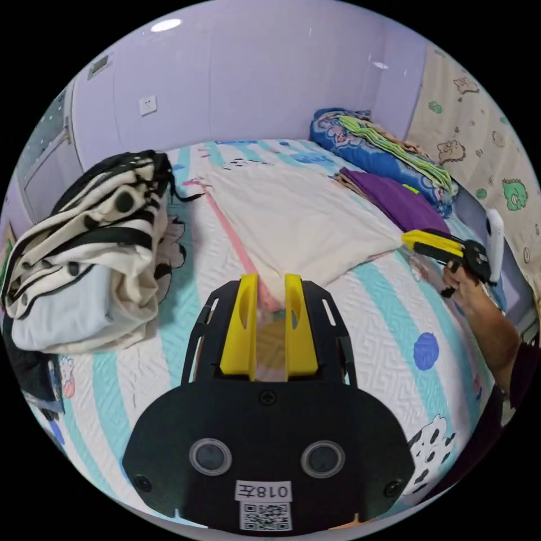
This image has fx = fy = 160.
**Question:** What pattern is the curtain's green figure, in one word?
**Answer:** Dinosaur

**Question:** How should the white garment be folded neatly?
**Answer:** Lay it flat, smooth out the wrinkles, then fold the sides inward.

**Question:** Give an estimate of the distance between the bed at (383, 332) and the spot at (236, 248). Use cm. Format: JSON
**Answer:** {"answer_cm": 26.1}

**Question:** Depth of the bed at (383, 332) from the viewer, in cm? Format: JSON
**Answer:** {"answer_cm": 19.3}

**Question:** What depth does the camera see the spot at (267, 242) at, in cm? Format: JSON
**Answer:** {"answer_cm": 24.8}

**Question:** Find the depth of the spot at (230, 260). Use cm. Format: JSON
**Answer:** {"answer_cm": 23.7}

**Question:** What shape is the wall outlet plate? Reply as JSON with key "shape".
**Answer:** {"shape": "rectangular"}

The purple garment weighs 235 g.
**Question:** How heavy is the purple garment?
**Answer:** 235 g

